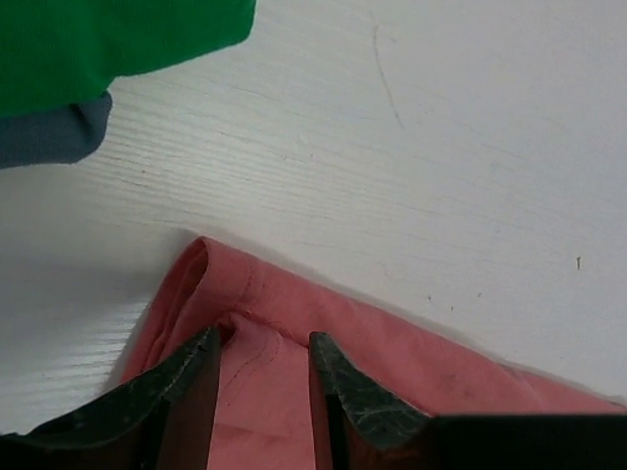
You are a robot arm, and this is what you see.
Tell me which way, left or right, the TCP should go for the green t-shirt at (x=43, y=41). -> left
Estimate the straight-line distance from the gripper tips to the blue-grey t-shirt. -> Distance is 8.5 centimetres.
